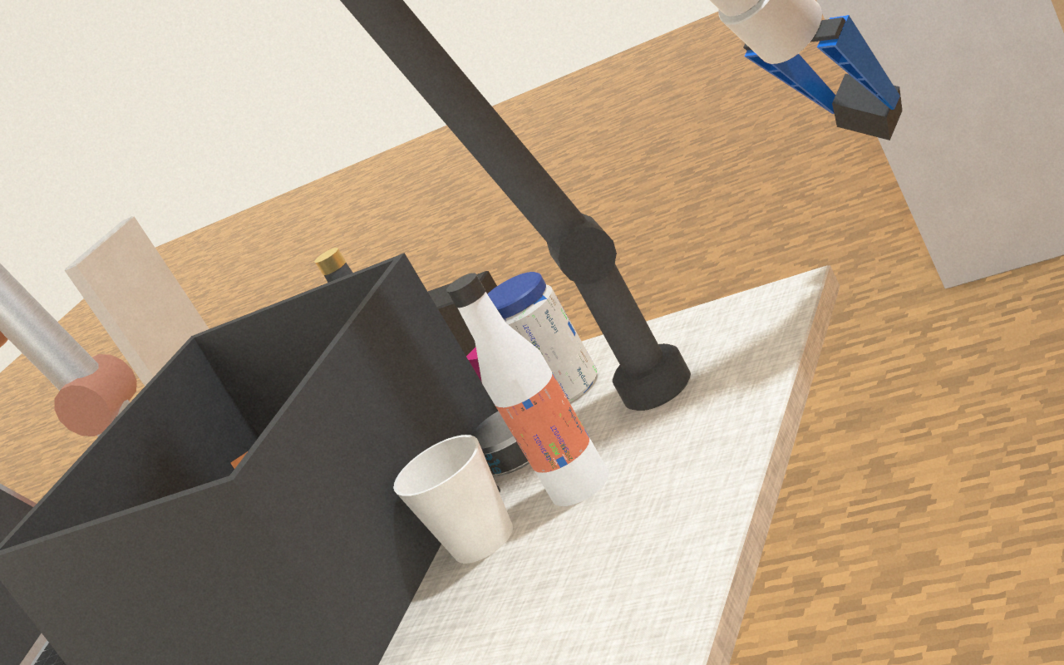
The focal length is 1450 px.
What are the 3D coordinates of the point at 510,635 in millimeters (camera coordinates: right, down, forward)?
(-17, 250, 1195)

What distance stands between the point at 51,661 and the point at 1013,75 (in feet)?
6.321

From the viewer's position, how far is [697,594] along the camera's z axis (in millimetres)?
1113

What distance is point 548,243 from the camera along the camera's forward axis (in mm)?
1410

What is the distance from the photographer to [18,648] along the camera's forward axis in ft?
5.301

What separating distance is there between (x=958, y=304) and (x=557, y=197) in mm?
1667

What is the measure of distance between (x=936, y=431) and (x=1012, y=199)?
54.7cm

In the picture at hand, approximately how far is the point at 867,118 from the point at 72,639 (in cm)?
88.8

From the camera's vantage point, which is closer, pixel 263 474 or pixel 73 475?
pixel 263 474

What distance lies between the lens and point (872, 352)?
2.817 meters

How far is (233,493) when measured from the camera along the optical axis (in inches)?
46.29

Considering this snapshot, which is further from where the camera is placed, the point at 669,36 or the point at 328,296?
the point at 669,36

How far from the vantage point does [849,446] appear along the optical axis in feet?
8.423

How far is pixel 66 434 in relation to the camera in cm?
520.0

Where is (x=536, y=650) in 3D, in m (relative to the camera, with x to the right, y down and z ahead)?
(0.004, 0.254, 1.157)

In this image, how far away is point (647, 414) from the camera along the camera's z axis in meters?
1.418

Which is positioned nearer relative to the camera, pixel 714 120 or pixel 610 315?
pixel 610 315
